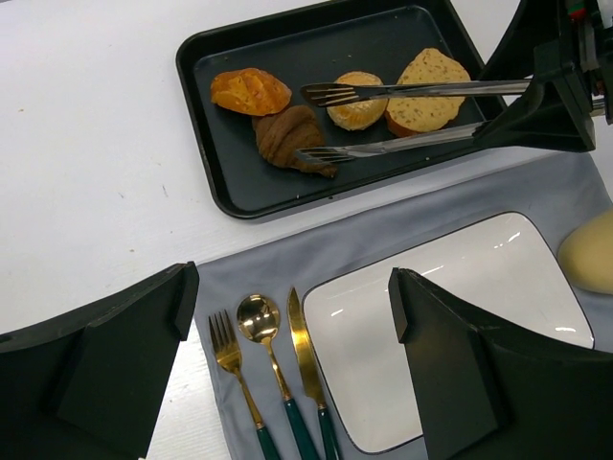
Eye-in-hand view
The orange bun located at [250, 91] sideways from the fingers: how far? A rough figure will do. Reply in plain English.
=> 5 cm left to line up with the orange bun located at [250, 91].
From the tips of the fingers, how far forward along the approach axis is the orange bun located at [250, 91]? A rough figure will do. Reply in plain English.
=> Something like 26 cm.
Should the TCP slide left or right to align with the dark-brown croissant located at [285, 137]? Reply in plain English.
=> Left, as far as I can tell.
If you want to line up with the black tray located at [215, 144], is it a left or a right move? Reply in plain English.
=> Hmm, left.
